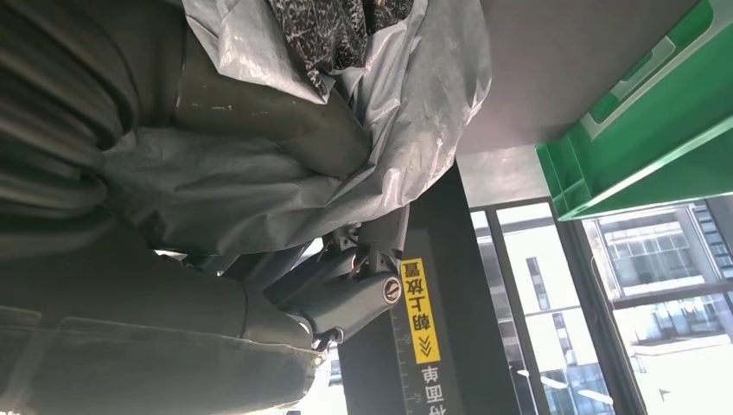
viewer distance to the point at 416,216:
0.33 m
